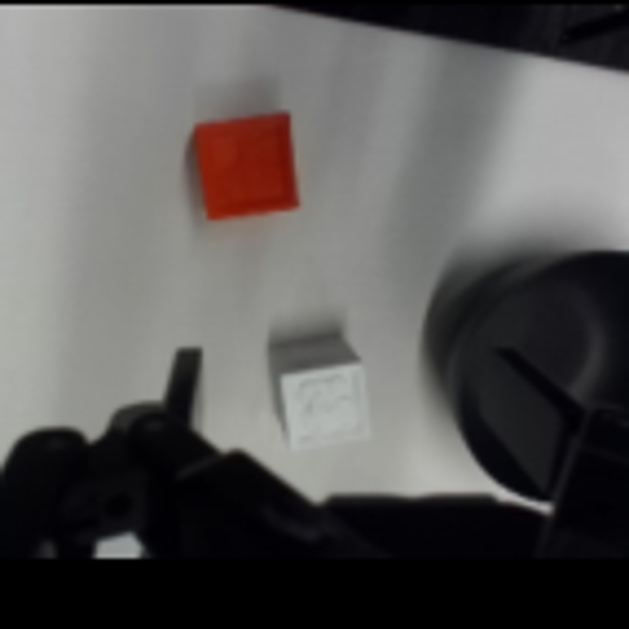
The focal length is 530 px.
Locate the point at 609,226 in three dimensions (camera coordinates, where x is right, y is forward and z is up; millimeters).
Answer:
(214, 415, 65)

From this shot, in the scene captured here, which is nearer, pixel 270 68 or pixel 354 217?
pixel 270 68

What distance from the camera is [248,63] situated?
33.3 cm

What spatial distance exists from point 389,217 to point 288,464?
0.201 metres

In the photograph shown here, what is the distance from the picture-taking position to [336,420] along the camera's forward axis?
1.183 feet

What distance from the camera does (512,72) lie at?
0.369m

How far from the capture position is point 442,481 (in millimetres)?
446

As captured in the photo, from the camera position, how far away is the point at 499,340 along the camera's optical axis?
1.367 feet

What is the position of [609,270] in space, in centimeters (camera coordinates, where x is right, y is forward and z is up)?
(19.9, 38.7, 3.1)

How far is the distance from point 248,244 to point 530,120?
0.212 m

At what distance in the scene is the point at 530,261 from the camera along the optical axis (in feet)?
1.247

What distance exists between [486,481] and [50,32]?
0.455m

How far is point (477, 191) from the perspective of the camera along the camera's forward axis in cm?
38.7

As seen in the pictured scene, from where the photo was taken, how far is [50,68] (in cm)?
31.0

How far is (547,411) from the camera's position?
0.129m

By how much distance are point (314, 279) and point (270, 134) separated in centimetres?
11.6

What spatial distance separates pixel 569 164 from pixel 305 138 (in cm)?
19.0

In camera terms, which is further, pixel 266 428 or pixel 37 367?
pixel 266 428

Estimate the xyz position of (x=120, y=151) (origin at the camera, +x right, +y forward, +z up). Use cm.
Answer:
(-12.7, 33.2, 10.7)

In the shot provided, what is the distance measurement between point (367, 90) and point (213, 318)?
0.188 meters
